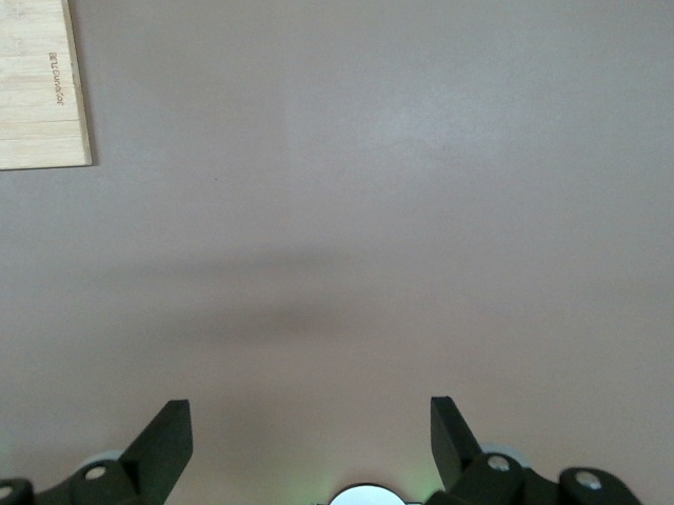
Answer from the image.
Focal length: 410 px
Q1. Camera distance of the surface at x=638, y=311? In centimeters, please. Leave out the unit.
A1. 60.8

Q2. How far is the surface at x=140, y=29 from the surface at x=350, y=344? In centimeters, please. Leave out the unit.
A2. 54.7

Q3. How far is the surface at x=218, y=288 from the surface at x=331, y=48? In centimeters, please. Leave out the unit.
A3. 38.6

Q4. For this image, determine the depth of the surface at x=331, y=48. In centimeters, please. Leave out the unit.
A4. 55.8

Q5. depth of the surface at x=218, y=288
In centimeters, please. Leave out the unit.
A5. 62.9

Q6. depth of the surface at x=608, y=102
In centimeters, please. Leave out the unit.
A6. 55.5

Q7. Under 40 centimetres from the camera, the surface at x=140, y=29? Answer yes or no.
A7. no

Q8. Less than 100 centimetres from the camera: is that where the surface at x=111, y=79 is? Answer yes or no.
A8. yes

